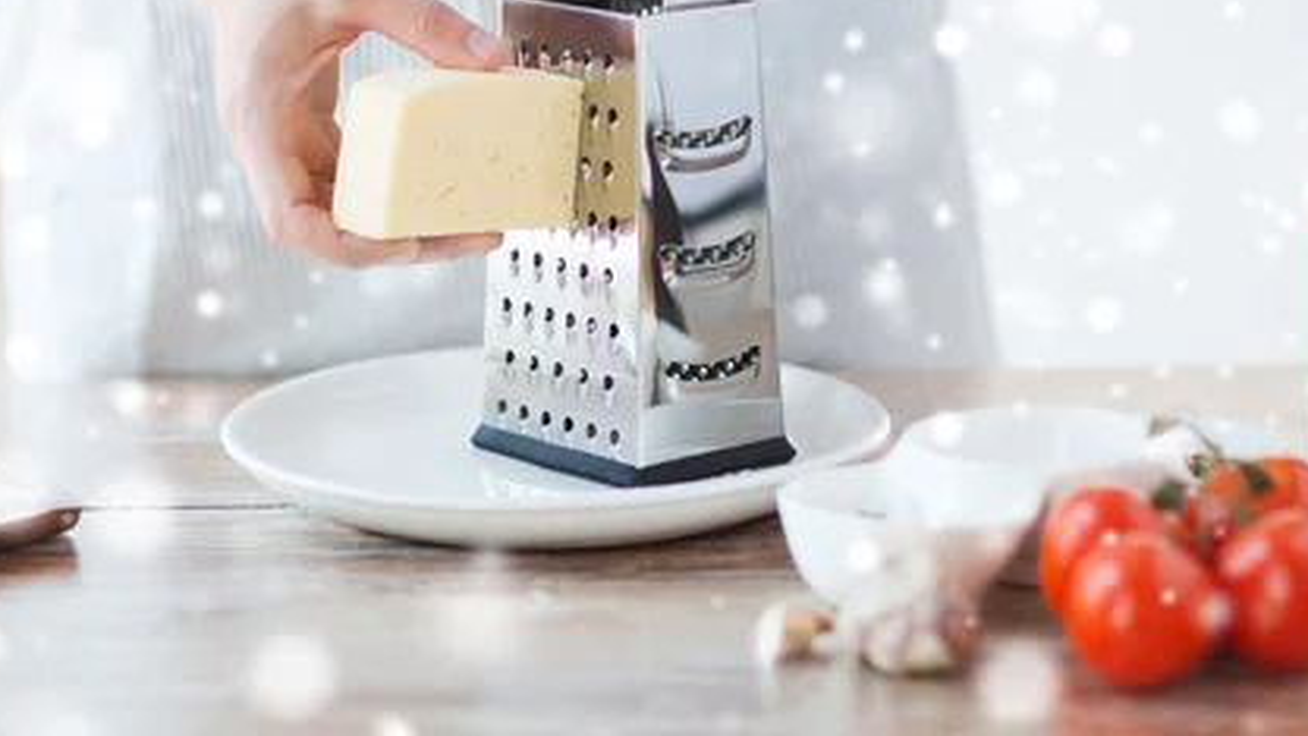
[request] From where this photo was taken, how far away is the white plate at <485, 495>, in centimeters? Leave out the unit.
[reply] 157
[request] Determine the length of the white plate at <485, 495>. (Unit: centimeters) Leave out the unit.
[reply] 27
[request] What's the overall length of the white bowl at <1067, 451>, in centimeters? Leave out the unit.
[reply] 15
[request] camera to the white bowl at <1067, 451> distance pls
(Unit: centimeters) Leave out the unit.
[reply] 149
